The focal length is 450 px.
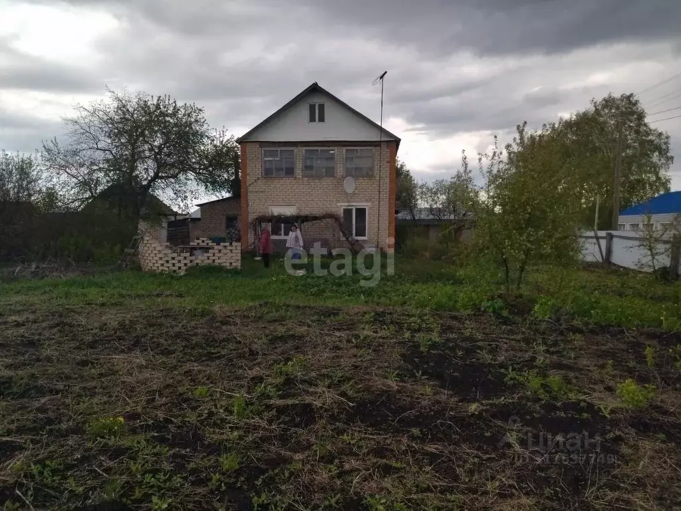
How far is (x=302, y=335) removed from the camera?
623 centimetres

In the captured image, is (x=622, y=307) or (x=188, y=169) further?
(x=188, y=169)

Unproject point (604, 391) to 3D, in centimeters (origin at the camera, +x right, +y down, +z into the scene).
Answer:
(258, 133, 439)

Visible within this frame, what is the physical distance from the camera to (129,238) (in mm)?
16125

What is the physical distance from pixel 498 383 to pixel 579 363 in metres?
1.36

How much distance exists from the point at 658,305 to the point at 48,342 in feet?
32.4

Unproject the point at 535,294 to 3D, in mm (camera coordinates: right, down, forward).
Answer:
(3584, 717, 8250)

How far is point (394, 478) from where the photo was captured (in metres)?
2.98

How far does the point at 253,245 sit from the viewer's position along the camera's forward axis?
688 inches

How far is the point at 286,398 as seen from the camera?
13.7ft

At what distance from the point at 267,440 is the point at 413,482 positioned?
1168mm

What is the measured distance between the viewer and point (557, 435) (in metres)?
3.53

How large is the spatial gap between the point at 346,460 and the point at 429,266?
10898mm

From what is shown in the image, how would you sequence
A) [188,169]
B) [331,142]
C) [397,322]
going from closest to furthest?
[397,322] < [331,142] < [188,169]

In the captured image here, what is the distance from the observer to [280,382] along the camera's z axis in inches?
177

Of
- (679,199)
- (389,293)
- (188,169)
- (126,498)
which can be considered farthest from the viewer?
(679,199)

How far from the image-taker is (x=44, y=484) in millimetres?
2926

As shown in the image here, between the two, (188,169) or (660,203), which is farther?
(660,203)

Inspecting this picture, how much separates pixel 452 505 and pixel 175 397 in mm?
2682

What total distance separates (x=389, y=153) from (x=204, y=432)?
1538 centimetres

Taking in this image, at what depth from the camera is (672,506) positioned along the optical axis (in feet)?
9.02

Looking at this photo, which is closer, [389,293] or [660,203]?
[389,293]

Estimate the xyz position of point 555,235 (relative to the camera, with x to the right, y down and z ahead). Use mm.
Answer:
(3589, -338, 7469)
